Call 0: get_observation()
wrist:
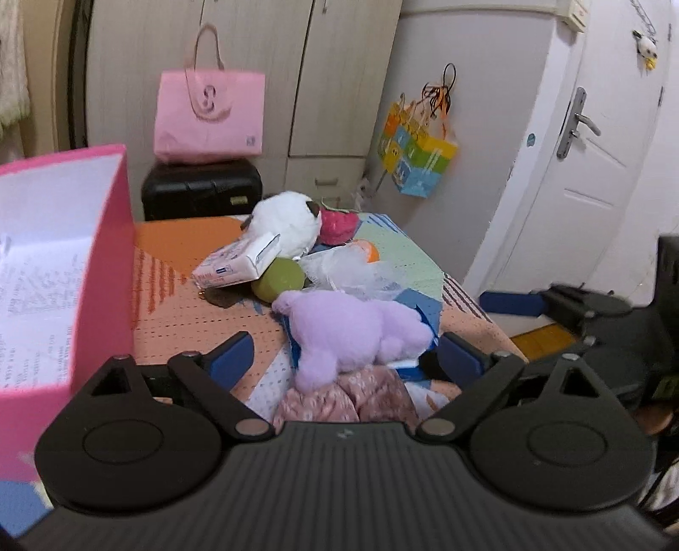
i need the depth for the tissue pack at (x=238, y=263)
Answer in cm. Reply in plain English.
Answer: The distance from the camera to the tissue pack at (x=238, y=263) is 24.0 cm.
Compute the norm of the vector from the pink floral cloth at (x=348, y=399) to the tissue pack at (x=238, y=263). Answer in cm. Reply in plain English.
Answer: The tissue pack at (x=238, y=263) lies at a distance from the pink floral cloth at (x=348, y=399) of about 13.2 cm.
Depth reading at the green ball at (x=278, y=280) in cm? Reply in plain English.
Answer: The green ball at (x=278, y=280) appears at a camera distance of 26.0 cm.
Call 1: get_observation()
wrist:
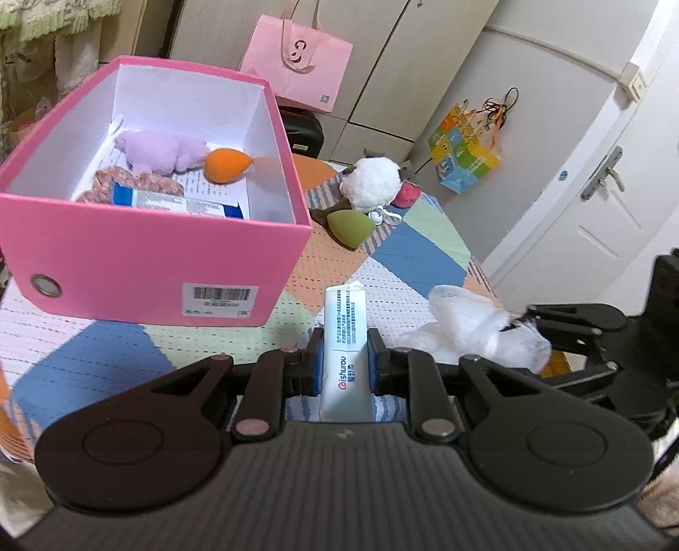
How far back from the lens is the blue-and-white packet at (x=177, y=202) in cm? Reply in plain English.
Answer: Seen from the camera, the blue-and-white packet at (x=177, y=202) lies at a depth of 24.9 cm.
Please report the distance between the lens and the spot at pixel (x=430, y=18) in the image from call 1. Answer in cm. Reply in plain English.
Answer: The camera sees the spot at pixel (x=430, y=18) in the image from call 1 at a depth of 87.2 cm.
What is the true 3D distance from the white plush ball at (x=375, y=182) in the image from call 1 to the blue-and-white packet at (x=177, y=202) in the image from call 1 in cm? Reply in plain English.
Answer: The direct distance between the white plush ball at (x=375, y=182) in the image from call 1 and the blue-and-white packet at (x=177, y=202) in the image from call 1 works out to 23.8 cm.
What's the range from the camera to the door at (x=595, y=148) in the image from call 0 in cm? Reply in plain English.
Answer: Seen from the camera, the door at (x=595, y=148) in the image from call 0 lies at a depth of 73.3 cm.
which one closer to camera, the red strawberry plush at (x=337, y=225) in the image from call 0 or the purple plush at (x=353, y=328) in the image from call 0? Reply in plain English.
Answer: Of the red strawberry plush at (x=337, y=225) in the image from call 0 and the purple plush at (x=353, y=328) in the image from call 0, the one in front from the camera's view is the purple plush.
